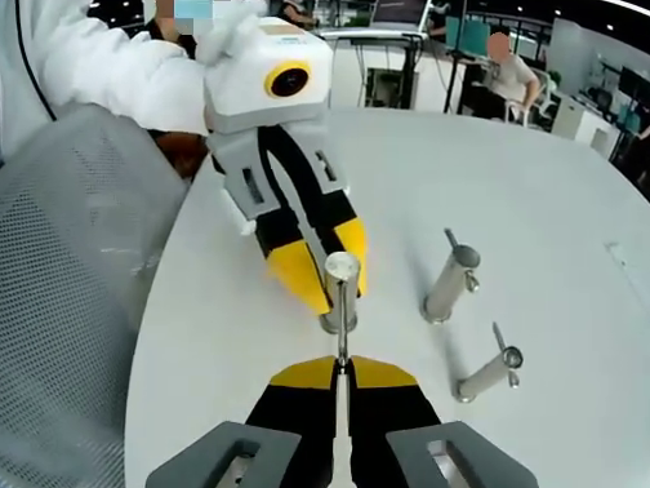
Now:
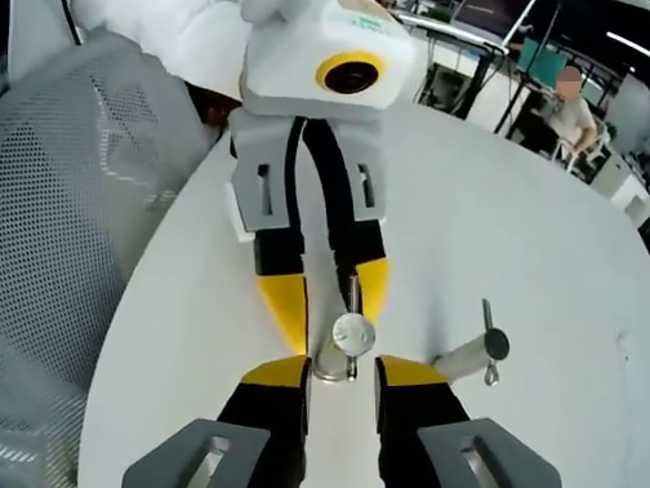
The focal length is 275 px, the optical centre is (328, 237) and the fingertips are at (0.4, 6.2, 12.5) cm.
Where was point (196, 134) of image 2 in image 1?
[173, 182]
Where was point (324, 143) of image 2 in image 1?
[283, 144]
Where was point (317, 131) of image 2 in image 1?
[275, 135]
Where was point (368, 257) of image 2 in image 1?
[342, 220]
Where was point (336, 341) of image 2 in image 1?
[329, 270]
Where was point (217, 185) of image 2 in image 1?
[208, 201]
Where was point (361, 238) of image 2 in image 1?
[332, 207]
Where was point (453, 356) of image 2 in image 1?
[438, 287]
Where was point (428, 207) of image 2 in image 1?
[387, 184]
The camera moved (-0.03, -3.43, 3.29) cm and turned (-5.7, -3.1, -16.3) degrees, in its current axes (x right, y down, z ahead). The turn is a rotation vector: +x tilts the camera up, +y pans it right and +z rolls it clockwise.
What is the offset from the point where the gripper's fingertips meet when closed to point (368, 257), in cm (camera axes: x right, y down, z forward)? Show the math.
Match in image 1: (342, 220)
Lens distortion: small
With the camera's turn undone = (342, 220) rotated by (5.7, 3.1, 16.3) degrees = (365, 199)
Parallax in y = 199 - 257 = -58 px
Pixels from centre = 199 - 237 = -38 px
Depth = (focal length · move down - pixels from centre · move ahead) / parallax = (275 · (-3.43) - (-38) · 3.29) / (-58) = (-943.25 - (-125.02)) / (-58) = -818.23 / (-58) = 14.1 cm
Right of the camera = (x - centre x) · depth / focal length = (368 - 328) · 14.1 / 275 = 2.1 cm
Down from the camera = (y - centre y) · depth / focal length = (257 - 237) · 14.1 / 275 = 1.0 cm
From the fingertips = (right, down, depth) - fingertips = (2.1, 1.0, 14.1) - (0.4, 6.2, 12.5) = (1.7, -5.2, 1.6) cm
Would closing now pinch that exact spot? no
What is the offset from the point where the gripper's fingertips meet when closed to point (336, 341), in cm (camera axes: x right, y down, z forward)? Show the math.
Match in image 1: (329, 270)
Lens distortion: small
With the camera's turn undone = (329, 270) rotated by (5.7, 3.1, 16.3) degrees = (338, 244)
Parallax in y = 244 - 341 = -97 px
Pixels from centre = 244 - 237 = 7 px
Depth = (focal length · move down - pixels from centre · move ahead) / parallax = (275 · (-3.43) - 7 · 3.29) / (-97) = (-943.25 - 23.03) / (-97) = -966.28 / (-97) = 10.0 cm
Right of the camera = (x - centre x) · depth / focal length = (336 - 328) · 10.0 / 275 = 0.3 cm
Down from the camera = (y - centre y) · depth / focal length = (341 - 237) · 10.0 / 275 = 3.8 cm
From the fingertips = (right, down, depth) - fingertips = (0.3, 3.8, 10.0) - (0.4, 6.2, 12.5) = (-0.1, -2.4, -2.5) cm
Would closing now pinch that exact spot? no
